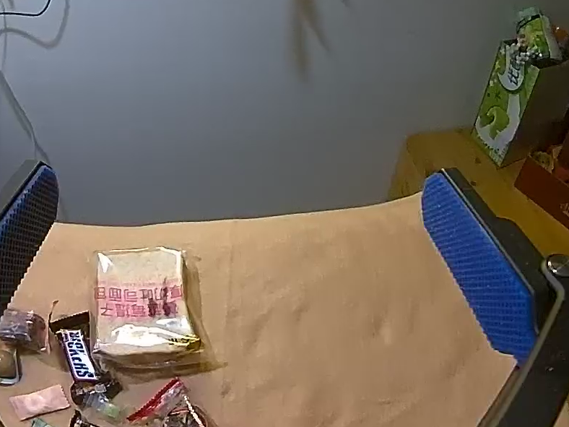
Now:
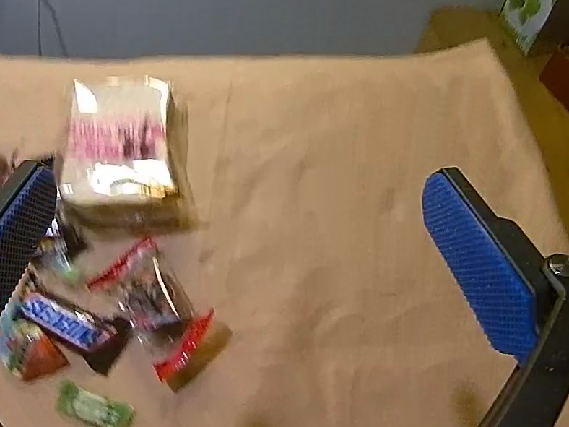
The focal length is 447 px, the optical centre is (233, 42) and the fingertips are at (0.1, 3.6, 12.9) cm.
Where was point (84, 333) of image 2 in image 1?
out of view
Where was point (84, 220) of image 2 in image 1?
[119, 366]
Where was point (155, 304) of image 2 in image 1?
out of view
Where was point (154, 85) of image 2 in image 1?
[168, 253]
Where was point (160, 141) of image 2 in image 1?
[180, 301]
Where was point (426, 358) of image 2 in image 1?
out of view
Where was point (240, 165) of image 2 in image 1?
[247, 313]
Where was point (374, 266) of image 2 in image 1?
[368, 382]
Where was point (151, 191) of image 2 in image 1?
[176, 342]
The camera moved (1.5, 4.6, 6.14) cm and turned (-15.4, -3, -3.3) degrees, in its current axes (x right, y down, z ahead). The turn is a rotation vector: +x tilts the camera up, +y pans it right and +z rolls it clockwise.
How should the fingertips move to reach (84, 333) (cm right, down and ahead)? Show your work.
In image 1: out of view, so can't triangulate
Depth ≈ 21.7 cm
Right of the camera ≈ -9.1 cm
Down from the camera ≈ 17.6 cm
From the fingertips = (right, down, depth) - fingertips = (-9.1, 17.6, 21.7) - (0.1, 3.6, 12.9) = (-9.2, 14.0, 8.8) cm
Would the fingertips close on that exact spot? no
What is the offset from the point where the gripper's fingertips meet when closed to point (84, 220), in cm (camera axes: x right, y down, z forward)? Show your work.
In image 1: (119, 366)
Lens distortion: too large to triangulate
Depth ≈ 27.2 cm
Right of the camera ≈ -10.0 cm
Down from the camera ≈ 11.9 cm
From the fingertips = (right, down, depth) - fingertips = (-10.0, 11.9, 27.2) - (0.1, 3.6, 12.9) = (-10.1, 8.3, 14.3) cm
Would the fingertips close on that exact spot? no
